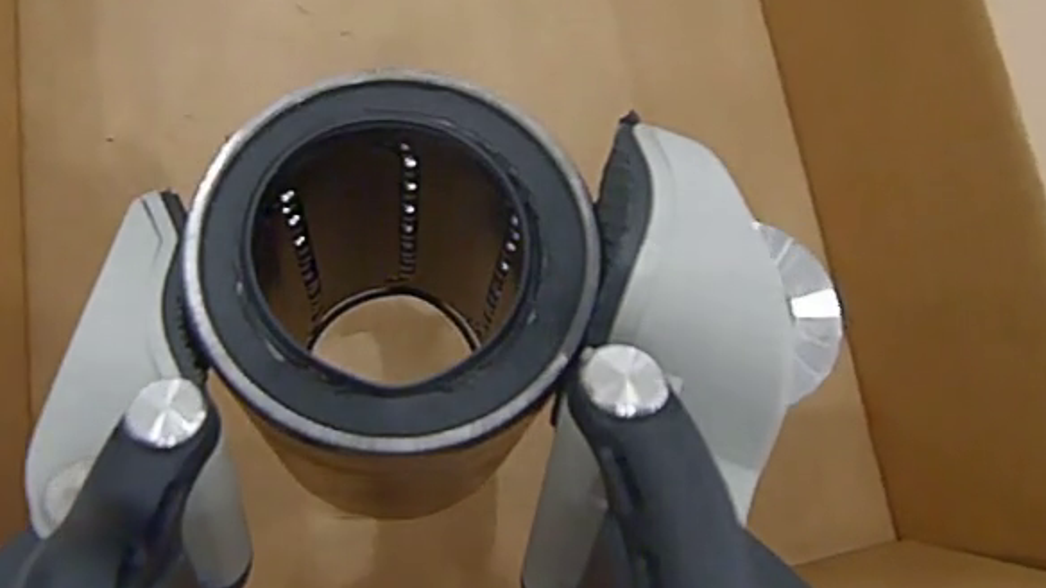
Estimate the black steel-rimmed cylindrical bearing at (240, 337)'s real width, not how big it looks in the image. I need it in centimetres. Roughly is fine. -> 5
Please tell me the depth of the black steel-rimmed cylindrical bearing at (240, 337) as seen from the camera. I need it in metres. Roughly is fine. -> 0.10
